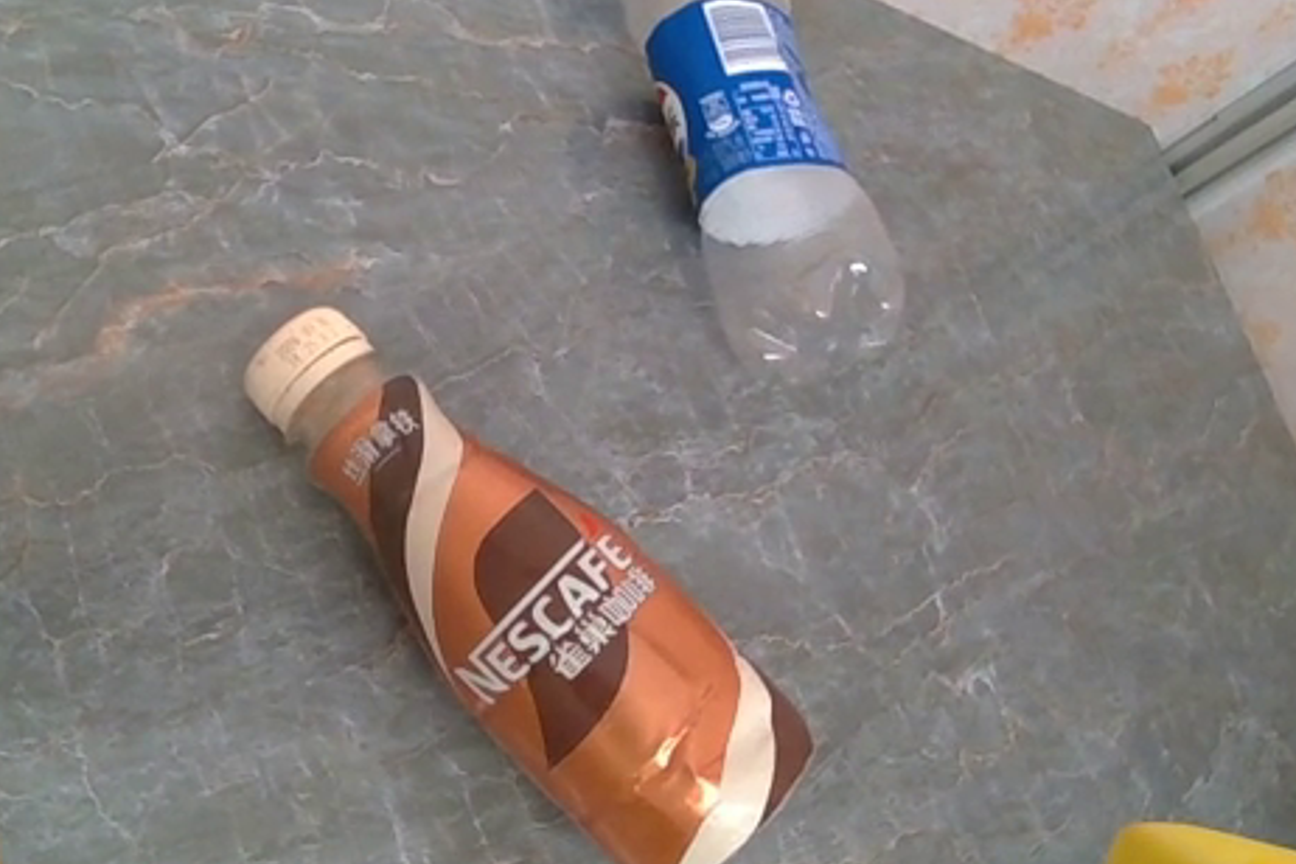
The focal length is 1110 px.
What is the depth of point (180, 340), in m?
0.287
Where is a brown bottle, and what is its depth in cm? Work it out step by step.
Location: (562, 638)
Edges: (266, 342), (754, 830)
Apparent size = √((754 - 266)² + (830 - 342)²) = 690 px
Actual size ≈ 16.1 cm
Distance from the camera = focal length · actual size / apparent size = 1110 · 16.1 / 690 = 25.9 cm
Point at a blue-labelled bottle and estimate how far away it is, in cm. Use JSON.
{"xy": [800, 259], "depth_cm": 36.4}
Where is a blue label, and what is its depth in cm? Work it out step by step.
Location: (725, 57)
Edges: (669, 121), (803, 72)
Apparent size = √((803 - 669)² + (121 - 72)²) = 143 px
Actual size ≈ 5.2 cm
Distance from the camera = focal length · actual size / apparent size = 1110 · 5.2 / 143 = 40.4 cm
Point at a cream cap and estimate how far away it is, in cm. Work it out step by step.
Location: (318, 338)
Edges: (254, 406), (347, 320)
Apparent size = √((347 - 254)² + (406 - 320)²) = 127 px
Actual size ≈ 3.2 cm
Distance from the camera = focal length · actual size / apparent size = 1110 · 3.2 / 127 = 28.0 cm
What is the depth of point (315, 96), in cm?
34.8
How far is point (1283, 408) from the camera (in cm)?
69.9
